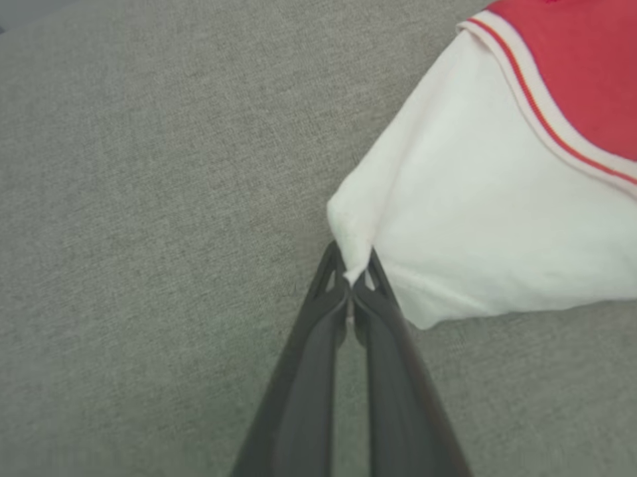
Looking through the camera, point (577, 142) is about 12.7 centimeters away.
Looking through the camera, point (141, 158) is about 14.6 centimeters away.
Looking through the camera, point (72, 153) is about 14.8 centimeters away.
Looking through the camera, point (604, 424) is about 11.1 centimeters away.
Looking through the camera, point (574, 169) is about 12.6 centimeters away.
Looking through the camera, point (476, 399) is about 11.5 centimeters away.
